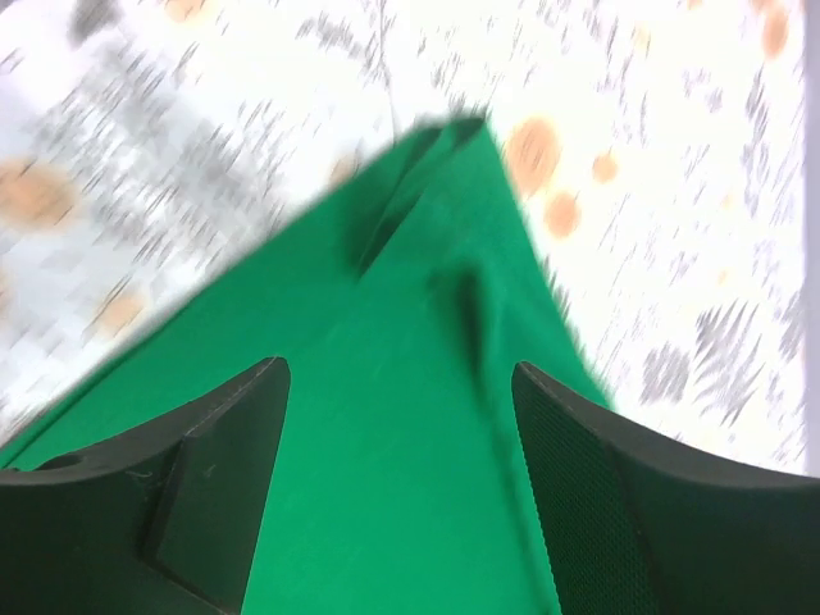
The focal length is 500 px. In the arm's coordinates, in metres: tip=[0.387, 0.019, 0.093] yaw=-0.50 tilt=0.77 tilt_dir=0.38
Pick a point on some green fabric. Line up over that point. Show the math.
Green fabric: at (402, 300)
Where the gripper would land: (301, 307)
Error right in the picture ≈ 0.050 m
Error up in the picture ≈ -0.004 m
Picture right, in the arm's axes = (cos(yaw), sin(yaw)) = (cos(-0.50), sin(-0.50)) = (0.878, -0.479)
Picture up, in the arm's axes = (-sin(yaw), cos(yaw)) = (0.479, 0.878)
Move = error right × picture right + error up × picture up = 0.050 × (0.878, -0.479) + (-0.004) × (0.479, 0.878) = (0.042, -0.027) m
New position = tip + move = (0.387, 0.019) + (0.042, -0.027) = (0.429, -0.008) m
Length of the move = √(0.042² + (-0.027)²) = 0.050 m
Lined up already (within 0.02 m)? 0.050 ≥ 0.02, so no
